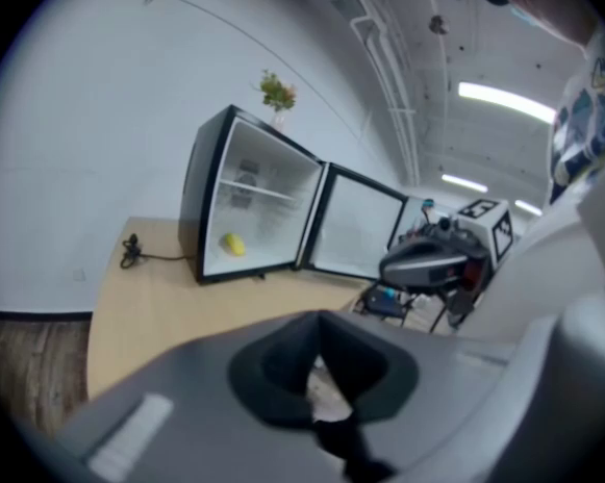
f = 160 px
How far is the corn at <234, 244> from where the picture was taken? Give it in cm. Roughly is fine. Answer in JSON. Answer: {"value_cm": 54}
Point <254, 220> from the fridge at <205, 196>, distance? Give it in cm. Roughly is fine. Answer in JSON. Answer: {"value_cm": 37}
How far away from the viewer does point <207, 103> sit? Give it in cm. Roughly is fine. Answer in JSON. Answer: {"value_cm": 68}
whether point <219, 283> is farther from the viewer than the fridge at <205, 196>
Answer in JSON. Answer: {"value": true}
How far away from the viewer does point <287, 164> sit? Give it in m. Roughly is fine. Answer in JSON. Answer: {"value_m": 0.65}
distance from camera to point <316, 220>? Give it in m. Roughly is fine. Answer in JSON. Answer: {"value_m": 0.60}
